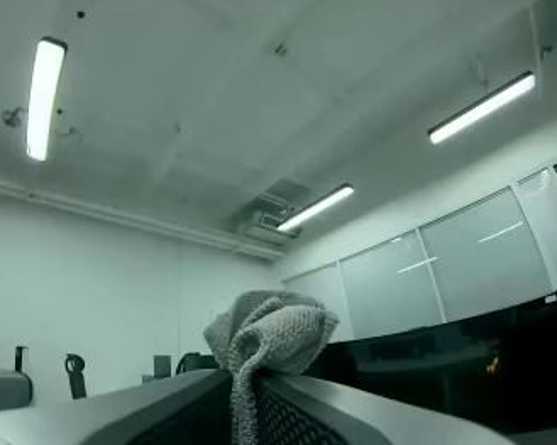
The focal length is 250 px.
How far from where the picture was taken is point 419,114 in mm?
3072

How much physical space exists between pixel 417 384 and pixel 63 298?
3204 mm

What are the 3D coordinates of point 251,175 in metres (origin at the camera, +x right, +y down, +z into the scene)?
(-0.384, -0.690, 3.651)

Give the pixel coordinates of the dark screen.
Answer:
(500, 366)

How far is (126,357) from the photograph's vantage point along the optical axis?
2355 millimetres

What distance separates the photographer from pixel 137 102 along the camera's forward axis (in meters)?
2.185

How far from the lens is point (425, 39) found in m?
2.136

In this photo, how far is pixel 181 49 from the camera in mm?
1873

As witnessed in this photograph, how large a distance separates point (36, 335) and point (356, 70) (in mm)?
4335

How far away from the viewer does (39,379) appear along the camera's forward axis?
1617mm

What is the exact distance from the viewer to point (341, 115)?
9.124 ft

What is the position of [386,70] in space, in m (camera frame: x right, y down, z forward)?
(1.156, -1.596, 2.433)

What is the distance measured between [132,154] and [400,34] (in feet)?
10.338

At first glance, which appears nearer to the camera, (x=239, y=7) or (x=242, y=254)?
(x=239, y=7)

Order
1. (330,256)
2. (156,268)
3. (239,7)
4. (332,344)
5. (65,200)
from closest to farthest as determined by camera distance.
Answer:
(332,344), (239,7), (65,200), (156,268), (330,256)

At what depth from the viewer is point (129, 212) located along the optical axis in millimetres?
2758

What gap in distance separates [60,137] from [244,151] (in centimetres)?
223.7

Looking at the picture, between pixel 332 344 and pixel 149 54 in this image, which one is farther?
pixel 149 54
